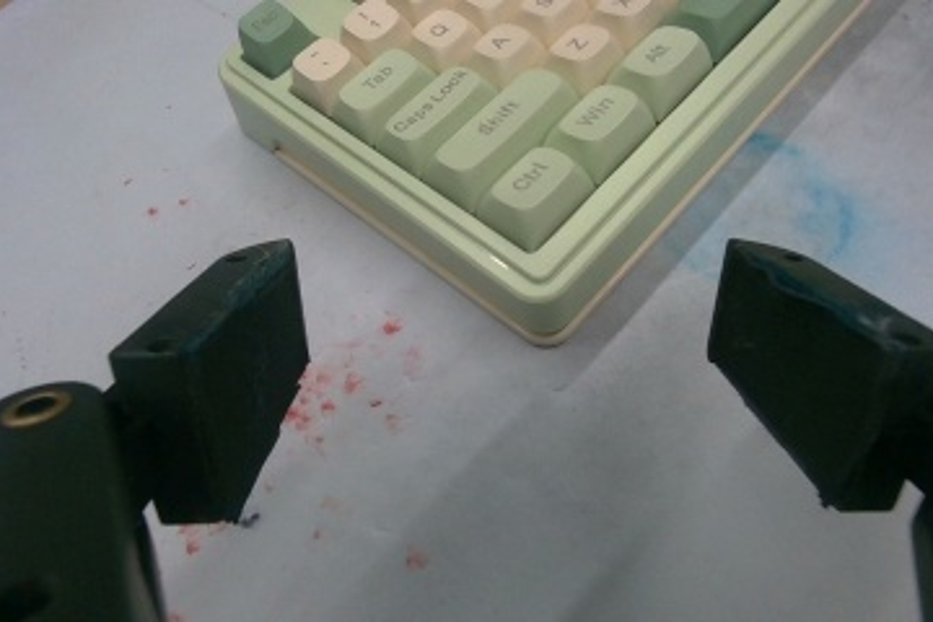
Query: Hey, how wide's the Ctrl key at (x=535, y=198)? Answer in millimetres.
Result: About 22 millimetres.
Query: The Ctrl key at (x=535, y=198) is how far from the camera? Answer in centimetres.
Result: It's 12.3 centimetres away.
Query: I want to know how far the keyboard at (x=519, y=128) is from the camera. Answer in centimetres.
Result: Its depth is about 13.3 centimetres.
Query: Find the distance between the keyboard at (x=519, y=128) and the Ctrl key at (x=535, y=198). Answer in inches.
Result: approx 0.8 inches
